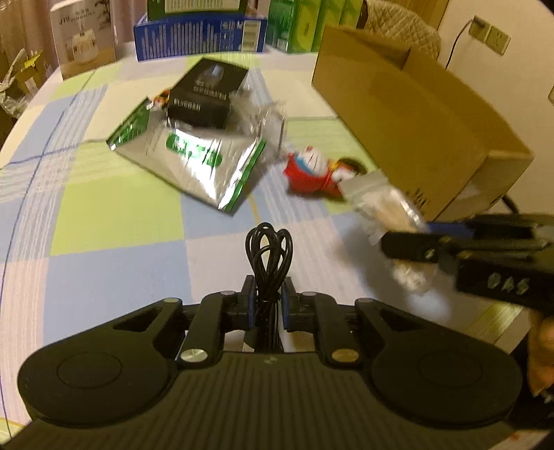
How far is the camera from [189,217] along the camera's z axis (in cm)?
23.9

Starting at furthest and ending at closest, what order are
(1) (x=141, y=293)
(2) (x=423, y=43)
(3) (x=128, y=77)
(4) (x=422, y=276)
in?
(2) (x=423, y=43) → (3) (x=128, y=77) → (1) (x=141, y=293) → (4) (x=422, y=276)

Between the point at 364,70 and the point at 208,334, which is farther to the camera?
the point at 364,70

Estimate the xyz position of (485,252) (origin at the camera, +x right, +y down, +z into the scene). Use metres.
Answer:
(0.103, 0.016, 0.091)

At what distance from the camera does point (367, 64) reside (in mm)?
277

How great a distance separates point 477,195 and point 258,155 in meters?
0.260

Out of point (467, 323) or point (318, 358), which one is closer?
point (318, 358)

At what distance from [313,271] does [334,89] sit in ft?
0.996

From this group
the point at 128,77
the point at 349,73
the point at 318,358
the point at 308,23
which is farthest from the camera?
the point at 308,23

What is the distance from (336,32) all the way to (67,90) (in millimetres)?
513

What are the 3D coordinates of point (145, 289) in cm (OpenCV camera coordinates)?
(-10.4, 5.8, 19.2)

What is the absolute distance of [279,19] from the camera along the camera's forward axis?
46.7 cm

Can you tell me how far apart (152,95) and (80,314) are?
34.1 centimetres

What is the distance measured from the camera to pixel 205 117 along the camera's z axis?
29.7 centimetres

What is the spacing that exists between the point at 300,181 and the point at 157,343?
0.209 m

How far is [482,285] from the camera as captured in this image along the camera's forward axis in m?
0.087

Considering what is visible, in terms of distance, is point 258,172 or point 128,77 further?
point 128,77

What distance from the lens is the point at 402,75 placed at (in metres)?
0.229

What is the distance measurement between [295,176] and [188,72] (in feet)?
0.708

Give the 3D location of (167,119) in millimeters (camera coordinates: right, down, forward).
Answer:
(-129, -124, 286)

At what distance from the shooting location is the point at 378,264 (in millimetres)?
238

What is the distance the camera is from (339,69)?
339mm

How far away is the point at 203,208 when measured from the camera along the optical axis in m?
0.247
